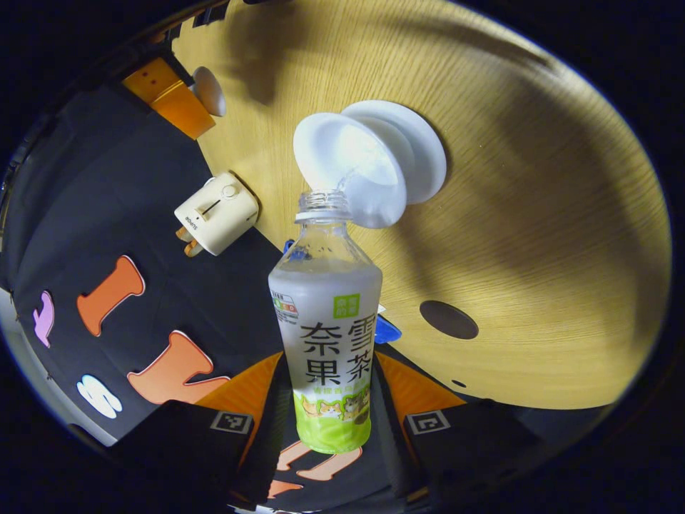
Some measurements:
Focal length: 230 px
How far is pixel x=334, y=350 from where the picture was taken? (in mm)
around 103 mm
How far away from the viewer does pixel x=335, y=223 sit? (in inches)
around 5 in
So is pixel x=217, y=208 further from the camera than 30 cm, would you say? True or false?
true
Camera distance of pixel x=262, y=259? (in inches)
around 25 in
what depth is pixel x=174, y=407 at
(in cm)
around 6 cm
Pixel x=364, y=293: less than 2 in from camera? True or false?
false
